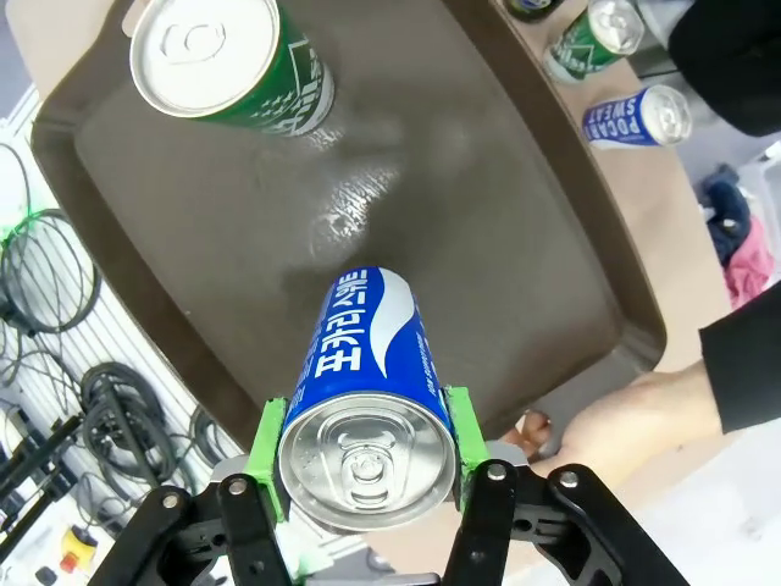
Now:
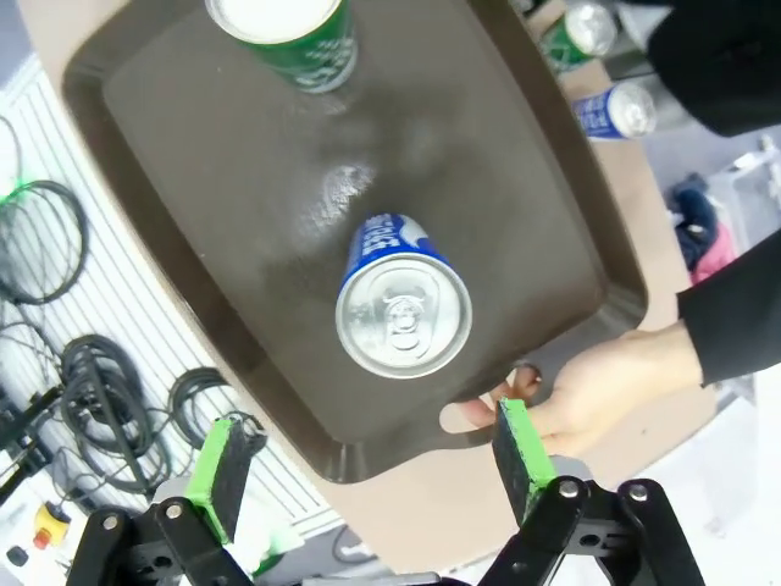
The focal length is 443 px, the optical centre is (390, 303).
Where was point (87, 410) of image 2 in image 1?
[108, 437]
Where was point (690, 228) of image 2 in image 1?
[721, 223]
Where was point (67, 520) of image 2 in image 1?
[94, 544]
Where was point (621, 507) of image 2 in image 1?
on the gripper
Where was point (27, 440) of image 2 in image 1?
[51, 466]
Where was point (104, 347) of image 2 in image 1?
[123, 375]
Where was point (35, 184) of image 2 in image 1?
[45, 213]
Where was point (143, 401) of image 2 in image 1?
[165, 427]
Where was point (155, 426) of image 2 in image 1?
[178, 452]
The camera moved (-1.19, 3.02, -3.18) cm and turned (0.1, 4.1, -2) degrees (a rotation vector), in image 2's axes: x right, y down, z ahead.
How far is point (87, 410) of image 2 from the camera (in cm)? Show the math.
In image 1: (108, 437)
Lens distortion: too large to triangulate
Depth ≈ 66.8 cm
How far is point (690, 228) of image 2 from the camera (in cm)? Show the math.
In image 1: (721, 223)
Lens distortion: too large to triangulate
Depth ≈ 117.6 cm
